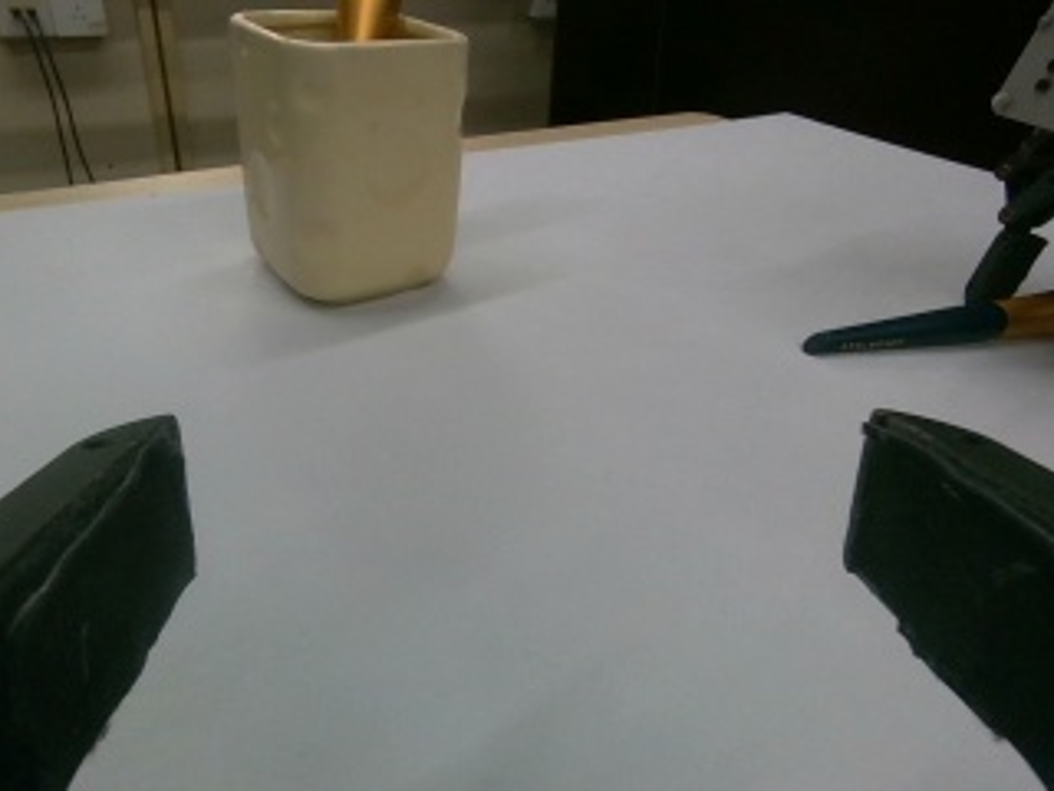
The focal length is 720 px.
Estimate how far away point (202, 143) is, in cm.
145.4
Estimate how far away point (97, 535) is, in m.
0.070
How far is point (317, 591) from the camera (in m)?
0.191
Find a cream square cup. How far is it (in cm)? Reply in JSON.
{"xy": [347, 107], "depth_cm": 26.7}
